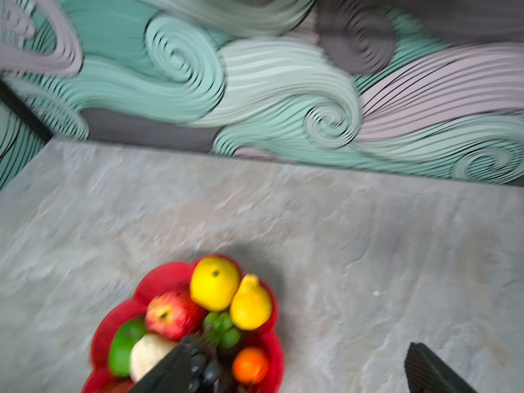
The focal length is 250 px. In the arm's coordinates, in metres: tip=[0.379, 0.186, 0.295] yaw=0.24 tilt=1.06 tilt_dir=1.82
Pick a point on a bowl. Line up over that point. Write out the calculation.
Bowl: at (168, 273)
Where the gripper would land: (298, 384)
Gap right in the image ~ -0.200 m
Gap up in the image ~ 0.133 m
Image right, in the arm's axes = (cos(yaw), sin(yaw)) = (cos(0.24), sin(0.24)) = (0.971, 0.238)
Image up, in the arm's axes = (-sin(yaw), cos(yaw)) = (-0.238, 0.971)
Move = gap right * image right + gap up * image up = -0.200 * (0.971, 0.238) + 0.133 * (-0.238, 0.971) = (-0.226, 0.082) m
Target = tip + move = (0.379, 0.186) + (-0.226, 0.082) = (0.153, 0.268) m
Distance to move = sqrt((-0.226)**2 + 0.082**2) = 0.240 m
Lined up before moving (within 0.02 m)? 0.240 >= 0.02, so no
